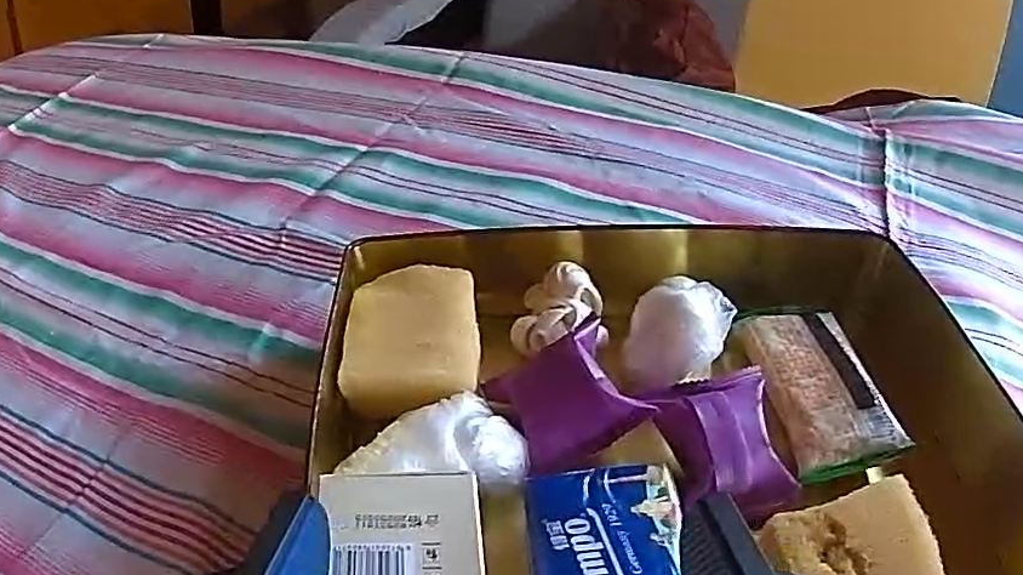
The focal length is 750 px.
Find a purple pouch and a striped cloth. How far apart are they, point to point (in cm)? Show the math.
Purple pouch: pixel (563, 398), depth ≈ 27.9 cm
Striped cloth: pixel (36, 309), depth ≈ 36.0 cm
Difference in the image plane ≈ 28.5 cm
Depth difference = 36.0 - 27.9 = 8.1 cm
Total distance = √(difference in the image plane² + depth difference²) = √(28.5² + 8.1²) = 29.6 cm
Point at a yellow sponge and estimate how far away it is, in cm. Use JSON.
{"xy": [413, 320], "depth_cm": 30.6}
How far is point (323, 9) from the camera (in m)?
1.446
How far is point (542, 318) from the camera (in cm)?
32.1
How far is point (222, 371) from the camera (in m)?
0.336
